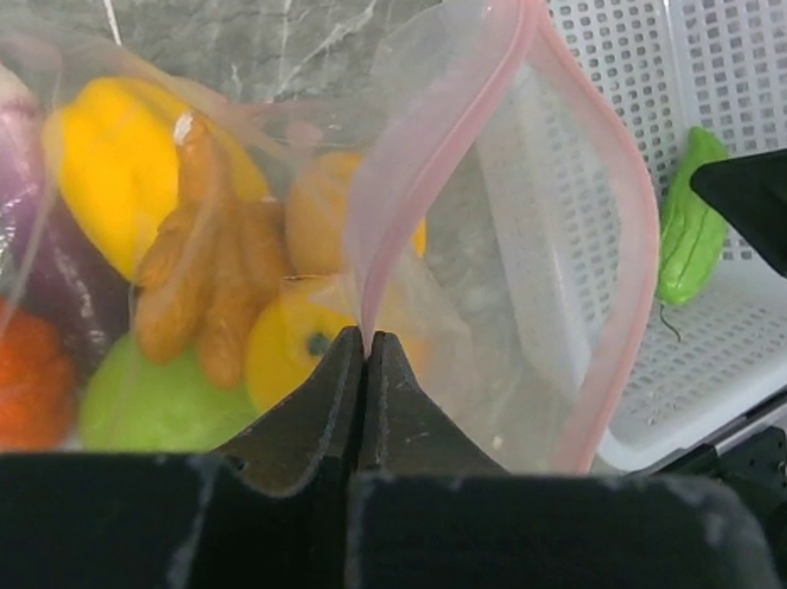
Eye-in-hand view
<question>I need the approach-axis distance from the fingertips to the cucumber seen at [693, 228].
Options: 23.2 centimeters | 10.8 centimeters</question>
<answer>23.2 centimeters</answer>
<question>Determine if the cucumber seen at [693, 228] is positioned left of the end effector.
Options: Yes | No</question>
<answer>No</answer>
